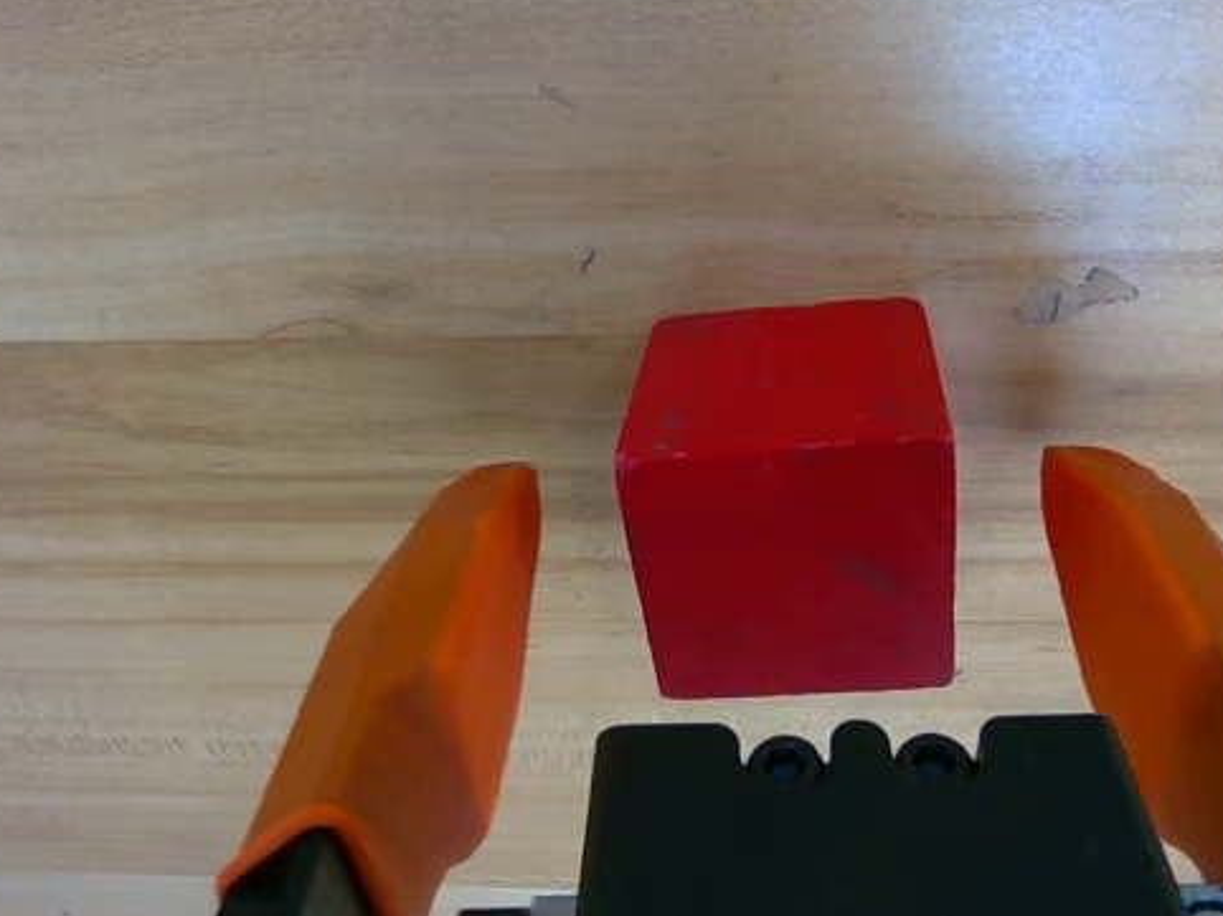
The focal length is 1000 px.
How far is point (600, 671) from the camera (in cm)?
19.1
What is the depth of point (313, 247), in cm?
14.9
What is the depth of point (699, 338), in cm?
13.9
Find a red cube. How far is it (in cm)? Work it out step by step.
Position in the image: (790, 496)
Endpoints: (619, 508), (956, 490)
Apparent size = √((956 - 619)² + (508 - 490)²) = 337 px
Real size ≈ 3.7 cm
Distance from the camera = focal length × real size / apparent size = 1000 × 3.7 / 337 = 11.0 cm
